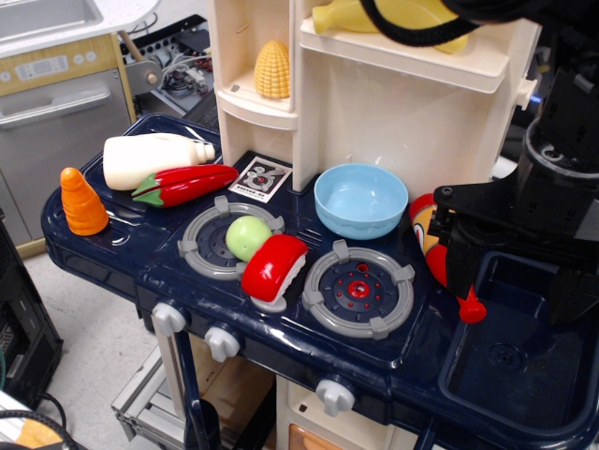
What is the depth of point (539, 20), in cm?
15.9
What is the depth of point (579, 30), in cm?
16.4
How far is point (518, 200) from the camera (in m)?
0.256
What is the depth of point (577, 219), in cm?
25.0
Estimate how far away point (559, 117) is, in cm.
22.4
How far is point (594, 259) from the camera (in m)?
0.274
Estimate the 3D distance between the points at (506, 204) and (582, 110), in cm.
7.0
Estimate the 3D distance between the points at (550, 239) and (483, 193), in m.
0.038
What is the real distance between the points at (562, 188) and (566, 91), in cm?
4.4
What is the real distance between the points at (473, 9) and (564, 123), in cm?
9.5
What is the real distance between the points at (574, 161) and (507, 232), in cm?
6.8
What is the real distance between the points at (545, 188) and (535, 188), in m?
0.004
